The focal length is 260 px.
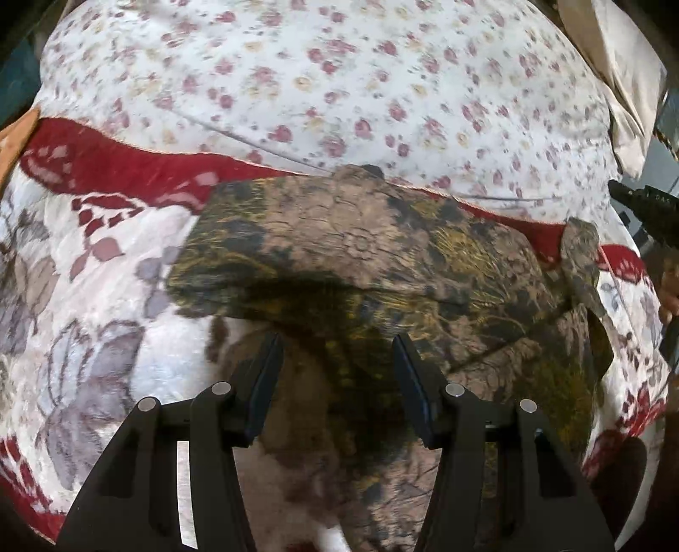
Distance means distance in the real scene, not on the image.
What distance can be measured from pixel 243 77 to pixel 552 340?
1.617 ft

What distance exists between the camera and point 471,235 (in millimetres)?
317

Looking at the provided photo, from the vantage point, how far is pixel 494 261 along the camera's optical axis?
293 millimetres

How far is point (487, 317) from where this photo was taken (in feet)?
0.72

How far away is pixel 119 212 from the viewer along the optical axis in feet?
0.72

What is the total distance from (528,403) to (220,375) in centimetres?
15.7

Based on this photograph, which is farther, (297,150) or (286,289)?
(297,150)

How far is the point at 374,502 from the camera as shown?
0.10 meters

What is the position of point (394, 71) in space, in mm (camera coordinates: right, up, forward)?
(85, 303, 288)

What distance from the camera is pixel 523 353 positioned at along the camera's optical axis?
0.597 ft

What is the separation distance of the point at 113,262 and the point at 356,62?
0.39 metres

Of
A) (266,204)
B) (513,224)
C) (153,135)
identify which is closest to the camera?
(266,204)

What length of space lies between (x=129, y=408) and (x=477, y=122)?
0.55m

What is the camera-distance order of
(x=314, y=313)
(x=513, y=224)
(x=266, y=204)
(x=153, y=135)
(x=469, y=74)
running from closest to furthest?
(x=314, y=313)
(x=266, y=204)
(x=153, y=135)
(x=469, y=74)
(x=513, y=224)

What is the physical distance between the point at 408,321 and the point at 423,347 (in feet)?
0.06

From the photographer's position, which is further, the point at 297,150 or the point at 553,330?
the point at 297,150

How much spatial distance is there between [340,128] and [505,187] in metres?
0.32

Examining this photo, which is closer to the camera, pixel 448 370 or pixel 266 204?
pixel 448 370

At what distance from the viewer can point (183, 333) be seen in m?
0.15

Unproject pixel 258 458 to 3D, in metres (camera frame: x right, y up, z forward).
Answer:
(-0.044, -0.102, 0.118)

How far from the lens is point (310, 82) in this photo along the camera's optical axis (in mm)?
283

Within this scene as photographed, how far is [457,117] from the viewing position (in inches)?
13.02

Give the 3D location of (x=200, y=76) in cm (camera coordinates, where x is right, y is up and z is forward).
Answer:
(-19.0, 28.4, 24.7)
